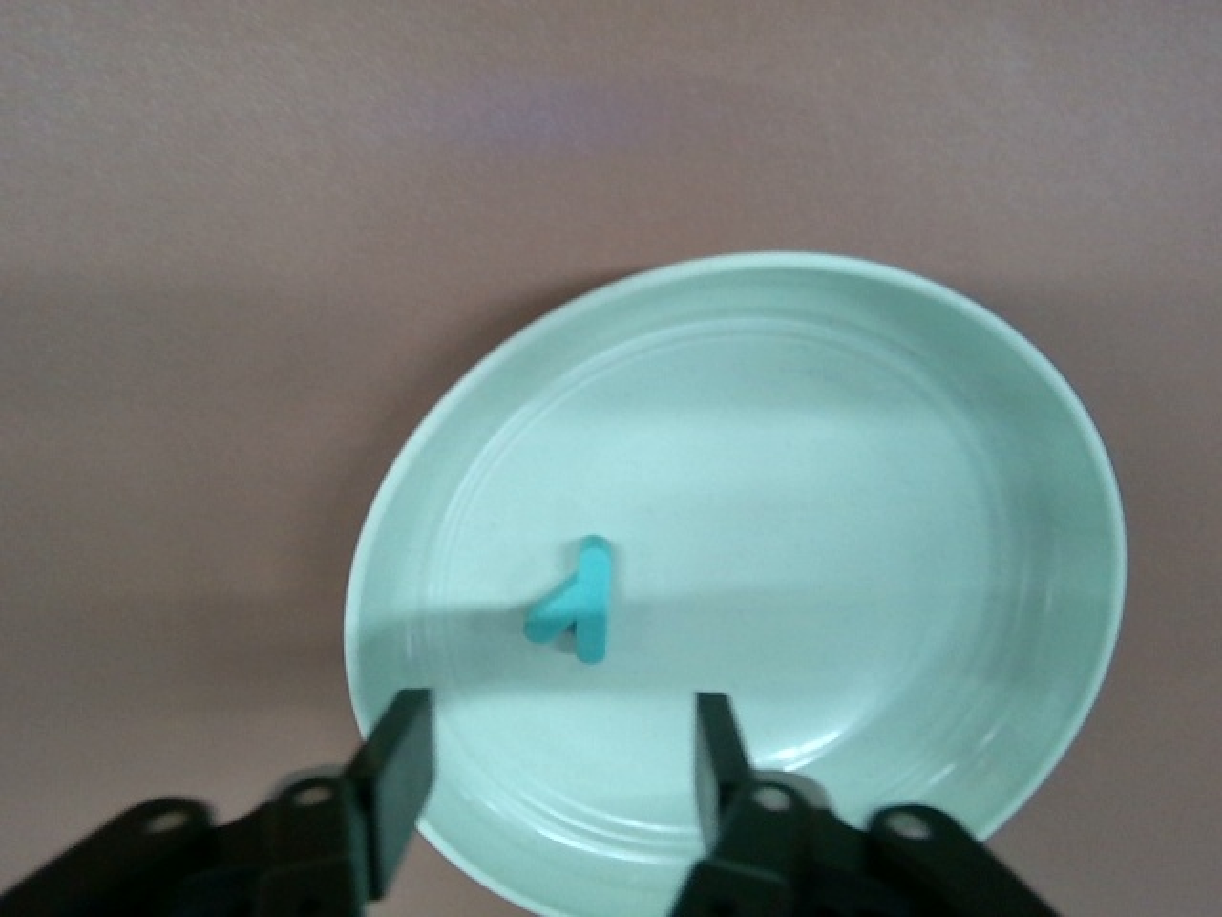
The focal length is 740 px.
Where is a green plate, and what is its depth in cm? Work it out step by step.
Position in the image: (917, 442)
Edge pixels: (345, 668), (1116, 483)
Apparent size = √((1116 - 345)² + (668 - 483)²) = 793 px
Physical size ≈ 19.3 cm
Distance = focal length · physical size / apparent size = 740 · 19.3 / 793 = 18.0 cm
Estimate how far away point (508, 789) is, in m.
0.213
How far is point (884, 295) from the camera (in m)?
0.164
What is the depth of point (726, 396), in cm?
18.6
